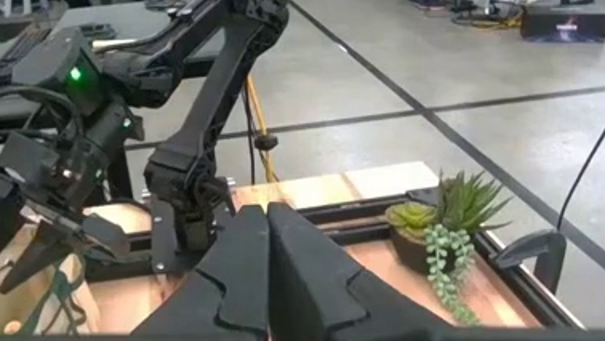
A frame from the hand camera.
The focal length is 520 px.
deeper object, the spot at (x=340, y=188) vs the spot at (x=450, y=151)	spot at (x=450, y=151)
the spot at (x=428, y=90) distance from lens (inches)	135
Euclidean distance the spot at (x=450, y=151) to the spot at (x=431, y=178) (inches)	77
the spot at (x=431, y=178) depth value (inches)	35
